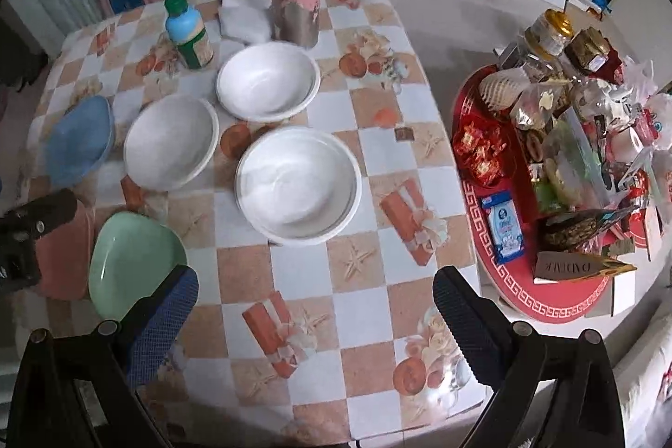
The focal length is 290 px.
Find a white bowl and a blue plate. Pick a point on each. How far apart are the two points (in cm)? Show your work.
White bowl: at (297, 179), depth ≈ 34.1 cm
Blue plate: at (81, 141), depth ≈ 34.6 cm
Gap across the image ≈ 36.5 cm
Depth gap = 34.6 - 34.1 = 0.5 cm
Distance = √(gap across the image² + depth gap²) = √(36.5² + 0.5²) = 36.5 cm
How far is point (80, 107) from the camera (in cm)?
34.2
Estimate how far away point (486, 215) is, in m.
0.53
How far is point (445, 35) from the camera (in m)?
1.19
